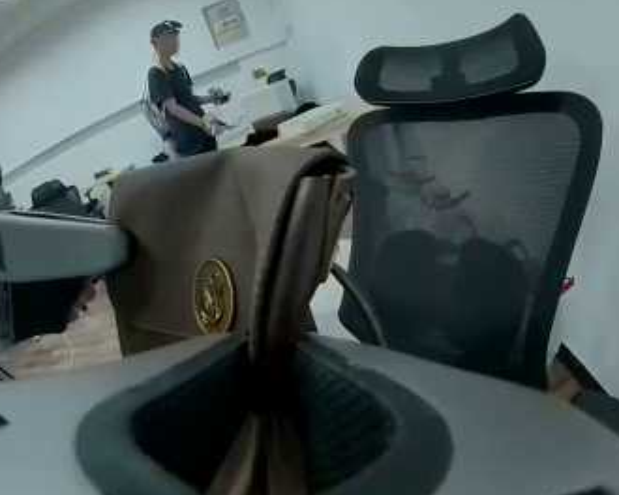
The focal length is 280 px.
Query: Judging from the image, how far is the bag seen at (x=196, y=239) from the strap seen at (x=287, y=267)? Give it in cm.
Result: around 5.6 cm
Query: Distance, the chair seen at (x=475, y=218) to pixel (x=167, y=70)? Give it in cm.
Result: around 207.3 cm
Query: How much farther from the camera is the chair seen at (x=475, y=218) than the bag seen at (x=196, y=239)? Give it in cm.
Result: around 36.9 cm
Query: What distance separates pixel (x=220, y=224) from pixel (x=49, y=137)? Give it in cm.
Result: around 439.9 cm
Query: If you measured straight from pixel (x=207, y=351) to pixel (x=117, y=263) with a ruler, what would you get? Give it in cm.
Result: around 8.8 cm
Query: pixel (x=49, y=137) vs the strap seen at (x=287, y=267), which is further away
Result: pixel (x=49, y=137)
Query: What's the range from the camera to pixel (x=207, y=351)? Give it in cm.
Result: around 9.2 cm
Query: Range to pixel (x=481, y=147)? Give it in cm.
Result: around 48.5 cm
